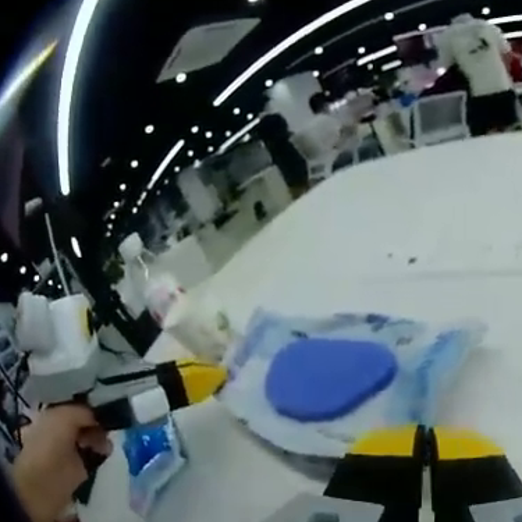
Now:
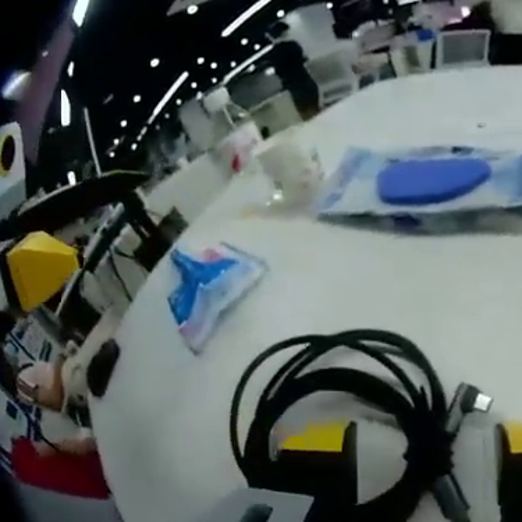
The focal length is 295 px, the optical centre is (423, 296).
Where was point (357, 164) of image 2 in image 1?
[260, 336]
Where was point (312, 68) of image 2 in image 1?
[298, 143]
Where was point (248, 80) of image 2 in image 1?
[242, 150]
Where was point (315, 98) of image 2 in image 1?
[303, 173]
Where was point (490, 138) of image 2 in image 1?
[421, 282]
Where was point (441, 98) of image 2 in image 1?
[391, 199]
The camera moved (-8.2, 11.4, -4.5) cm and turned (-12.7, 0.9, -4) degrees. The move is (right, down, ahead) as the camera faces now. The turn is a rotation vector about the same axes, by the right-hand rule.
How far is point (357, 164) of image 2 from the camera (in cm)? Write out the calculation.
In image 1: (260, 336)
Lens distortion: too large to triangulate
Estimated depth ≈ 28.7 cm
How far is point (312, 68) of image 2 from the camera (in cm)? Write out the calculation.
In image 1: (298, 143)
Lens distortion: too large to triangulate
Estimated depth ≈ 203.5 cm
